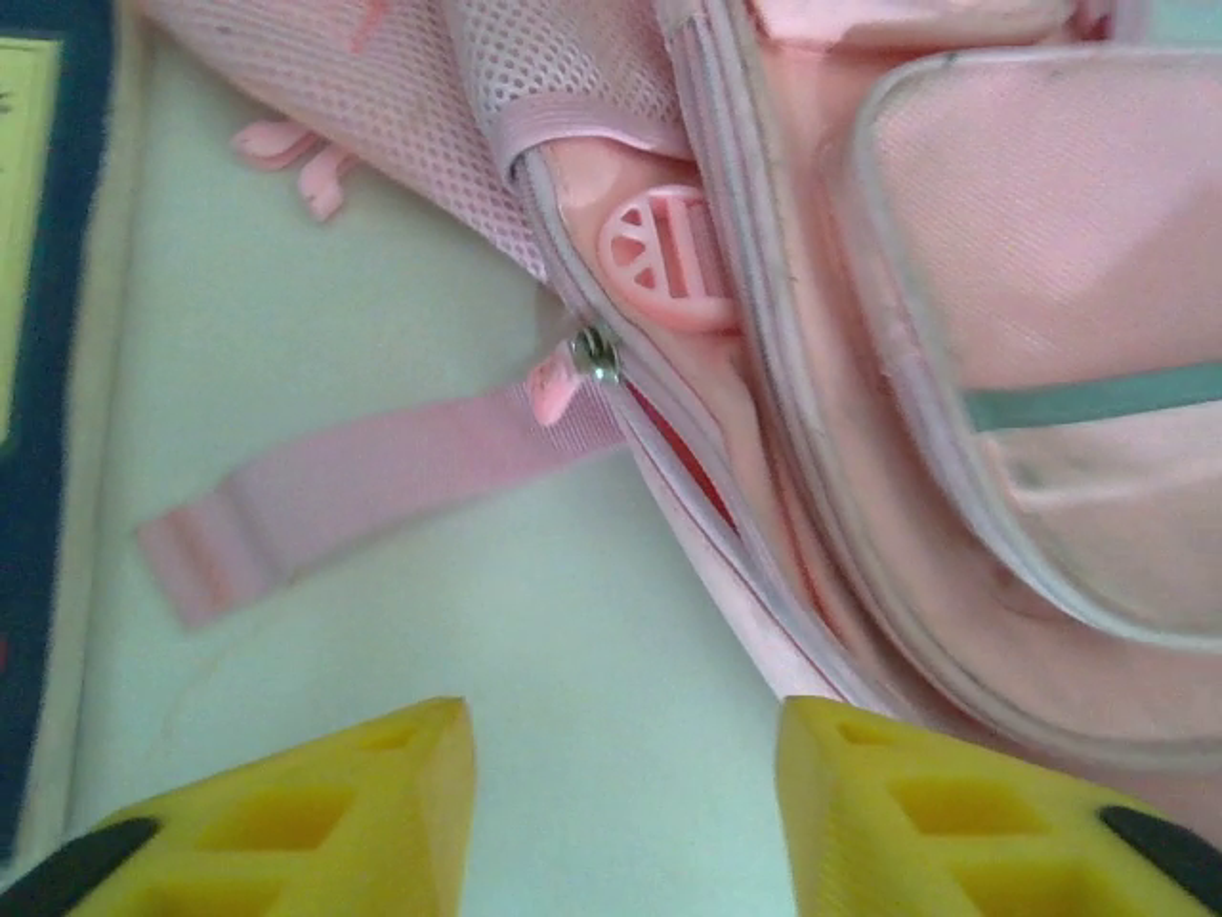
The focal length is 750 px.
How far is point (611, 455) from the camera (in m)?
0.192
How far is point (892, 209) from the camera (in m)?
0.163
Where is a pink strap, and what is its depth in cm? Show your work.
Location: (340, 486)
Endpoints: (352, 423), (396, 525)
Size in pixels = √((396 − 352)² + (525 − 423)²) = 111 px
Actual size ≈ 2.6 cm
Distance = focal length × actual size ÷ size in pixels = 750 × 2.6 ÷ 111 = 17.6 cm
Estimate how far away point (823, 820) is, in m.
0.075
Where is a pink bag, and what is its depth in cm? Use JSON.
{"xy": [902, 335], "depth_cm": 15.6}
